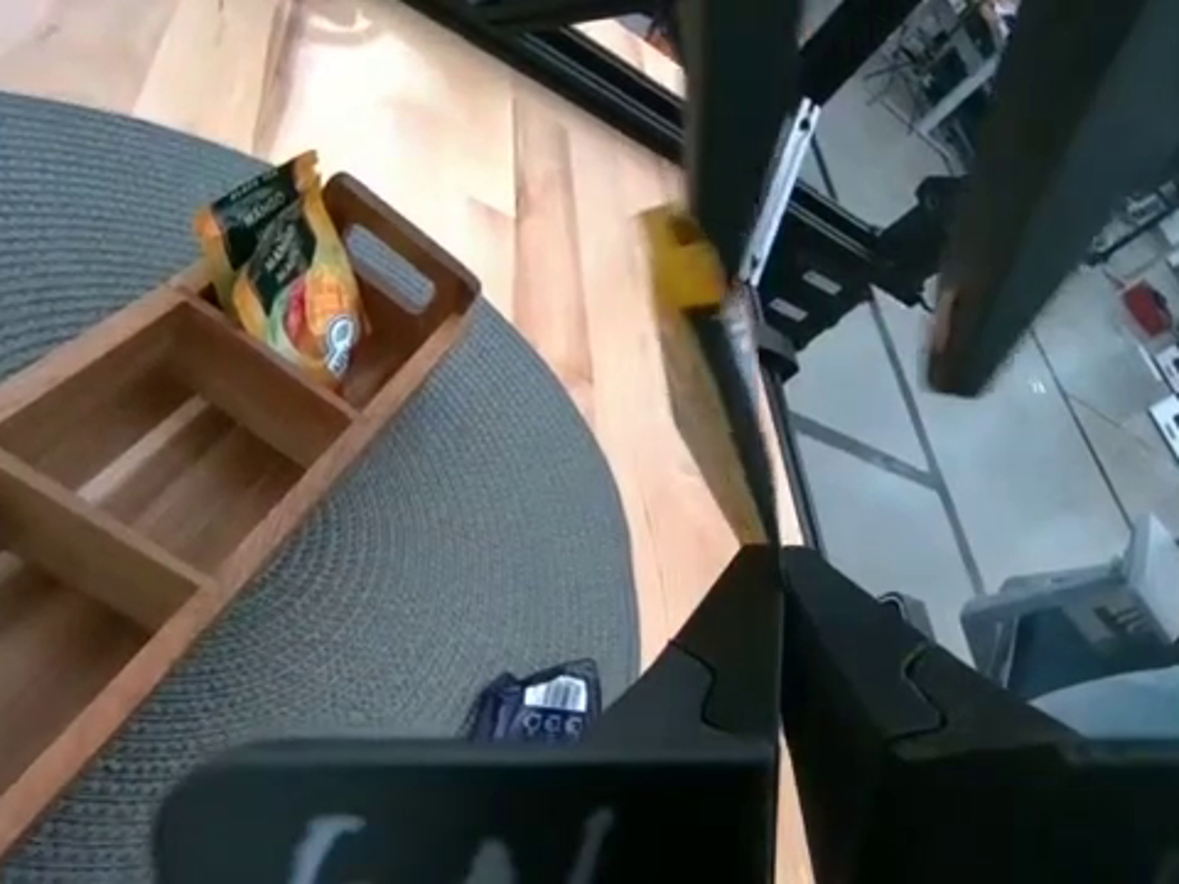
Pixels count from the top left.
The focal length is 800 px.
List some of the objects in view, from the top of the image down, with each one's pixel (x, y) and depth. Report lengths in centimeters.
- snack bag: [227, 229]; 25.4 cm
- snack bag: [298, 295]; 28.8 cm
- dark blue packet: [551, 705]; 30.2 cm

